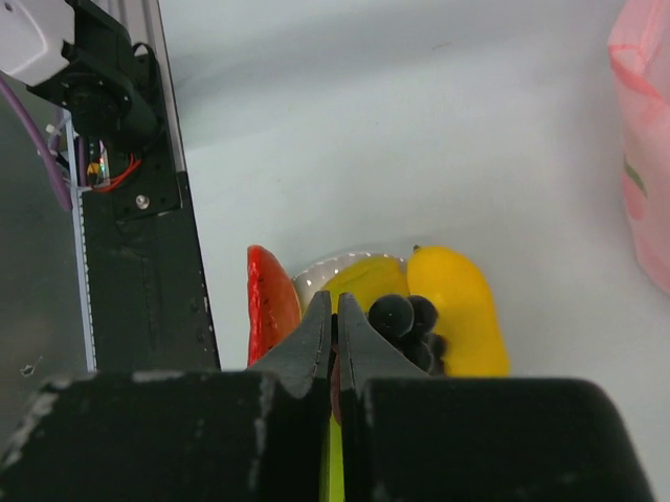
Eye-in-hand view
Operator: Camera distance of pixel (x=449, y=24)?
Robot: Looks like 473 mm.
Operator: Which one is more in the foreground, pixel (x=311, y=346) or pixel (x=239, y=138)?
Robot: pixel (x=311, y=346)
Operator: Need depth of pixel (x=166, y=357) from the camera.
Robot: 398 mm or so.
Operator: Give me the depth of pixel (x=112, y=325).
Robot: 407 mm, roughly.
Operator: How far back from the lens is pixel (x=523, y=283)?
Robot: It's 399 mm away.
Operator: What is the distance between the camera and pixel (x=305, y=327)?
Robot: 107 mm or so.
Operator: Roughly how far is pixel (x=311, y=346) from pixel (x=166, y=357) in the actual scene?
Robot: They're about 354 mm apart.
